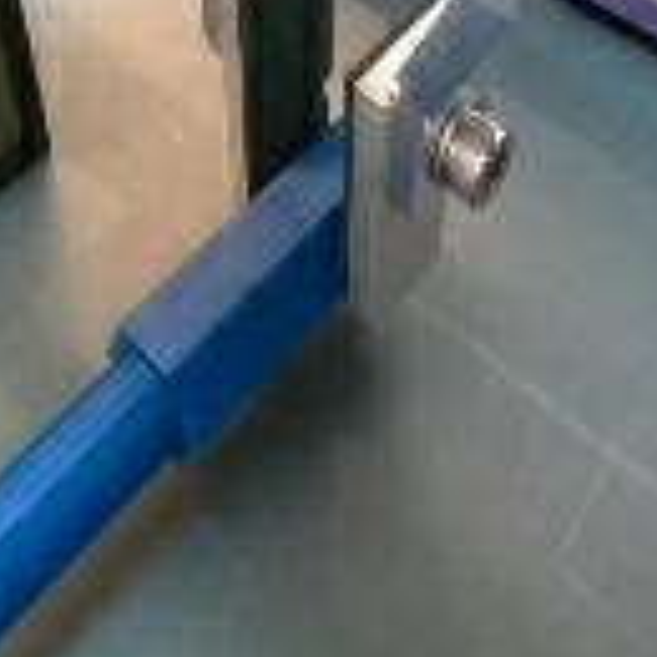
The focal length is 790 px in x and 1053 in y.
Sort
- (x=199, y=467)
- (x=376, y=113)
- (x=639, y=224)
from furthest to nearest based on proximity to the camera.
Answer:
(x=639, y=224)
(x=199, y=467)
(x=376, y=113)

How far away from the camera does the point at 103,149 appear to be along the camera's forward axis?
0.603ft

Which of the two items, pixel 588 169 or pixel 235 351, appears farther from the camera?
pixel 588 169

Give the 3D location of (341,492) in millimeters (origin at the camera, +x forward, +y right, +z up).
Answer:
(141, 2, -22)

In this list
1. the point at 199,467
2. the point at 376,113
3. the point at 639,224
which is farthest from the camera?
the point at 639,224

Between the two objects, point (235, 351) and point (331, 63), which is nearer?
point (235, 351)

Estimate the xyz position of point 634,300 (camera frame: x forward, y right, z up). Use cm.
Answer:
(16.7, 6.3, 0.4)

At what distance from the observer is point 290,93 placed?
0.150 m

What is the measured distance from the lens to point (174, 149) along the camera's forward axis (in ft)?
0.606

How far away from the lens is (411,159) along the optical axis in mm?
126

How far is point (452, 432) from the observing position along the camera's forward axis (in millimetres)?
149

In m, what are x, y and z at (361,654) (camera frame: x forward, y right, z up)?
(0.126, 0.005, -0.040)

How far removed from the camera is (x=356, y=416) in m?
0.149

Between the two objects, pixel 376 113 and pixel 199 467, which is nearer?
pixel 376 113

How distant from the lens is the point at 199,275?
5.31 inches

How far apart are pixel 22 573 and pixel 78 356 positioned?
44mm

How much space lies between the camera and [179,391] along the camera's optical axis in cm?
12.7

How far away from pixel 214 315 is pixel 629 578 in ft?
0.255

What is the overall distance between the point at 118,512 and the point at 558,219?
10.6 centimetres

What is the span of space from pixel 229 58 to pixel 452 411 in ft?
0.209

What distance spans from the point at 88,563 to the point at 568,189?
0.121m

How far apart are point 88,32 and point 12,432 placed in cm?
9.6

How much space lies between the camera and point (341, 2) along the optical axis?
8.30 inches
